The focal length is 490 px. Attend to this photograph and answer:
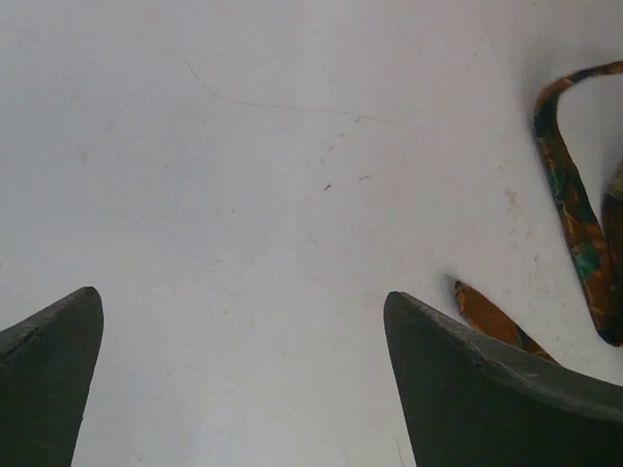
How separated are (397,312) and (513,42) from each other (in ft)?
1.29

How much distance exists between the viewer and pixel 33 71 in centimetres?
32.9

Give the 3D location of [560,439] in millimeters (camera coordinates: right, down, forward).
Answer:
(33, 28, 70)

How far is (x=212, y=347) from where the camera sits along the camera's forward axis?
0.32 metres

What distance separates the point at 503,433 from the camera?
0.09 m

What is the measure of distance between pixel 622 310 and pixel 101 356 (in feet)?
1.27

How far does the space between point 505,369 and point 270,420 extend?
25.9cm

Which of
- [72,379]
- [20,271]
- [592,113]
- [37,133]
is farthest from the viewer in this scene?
[592,113]

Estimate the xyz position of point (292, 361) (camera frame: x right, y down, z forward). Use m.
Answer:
(-0.014, 0.088, 0.335)

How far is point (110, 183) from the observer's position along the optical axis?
327 mm

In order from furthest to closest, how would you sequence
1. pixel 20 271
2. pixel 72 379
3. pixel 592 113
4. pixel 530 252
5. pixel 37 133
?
pixel 592 113, pixel 530 252, pixel 37 133, pixel 20 271, pixel 72 379

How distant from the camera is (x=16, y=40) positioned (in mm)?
331

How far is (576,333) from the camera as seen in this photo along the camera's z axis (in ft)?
1.32

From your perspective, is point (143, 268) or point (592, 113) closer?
point (143, 268)

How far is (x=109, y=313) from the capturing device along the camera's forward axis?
308mm

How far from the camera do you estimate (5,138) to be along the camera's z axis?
0.31m

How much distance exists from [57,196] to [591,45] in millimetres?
472

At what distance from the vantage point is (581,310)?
1.340ft

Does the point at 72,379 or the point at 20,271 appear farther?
the point at 20,271

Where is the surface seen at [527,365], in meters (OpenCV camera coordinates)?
(0.039, 0.024, 0.094)

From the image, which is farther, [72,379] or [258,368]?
[258,368]

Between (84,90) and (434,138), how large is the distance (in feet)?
0.89

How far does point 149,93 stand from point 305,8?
14.8 cm
